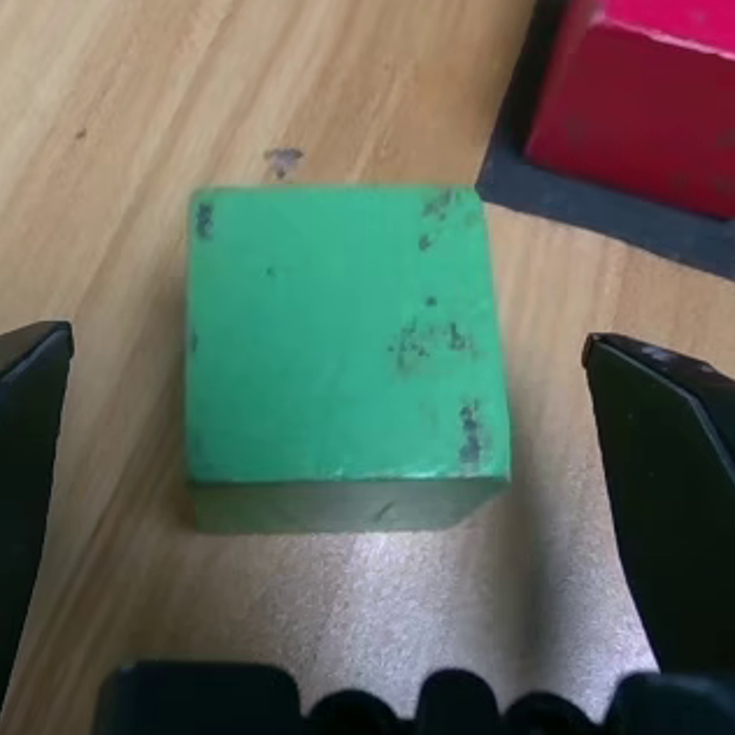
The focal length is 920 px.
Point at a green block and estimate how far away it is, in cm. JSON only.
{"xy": [345, 343], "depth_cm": 11.4}
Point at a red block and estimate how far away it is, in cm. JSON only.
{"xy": [712, 52], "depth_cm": 13.3}
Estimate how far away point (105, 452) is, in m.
0.15
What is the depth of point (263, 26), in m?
0.18
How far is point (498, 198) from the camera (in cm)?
16.7
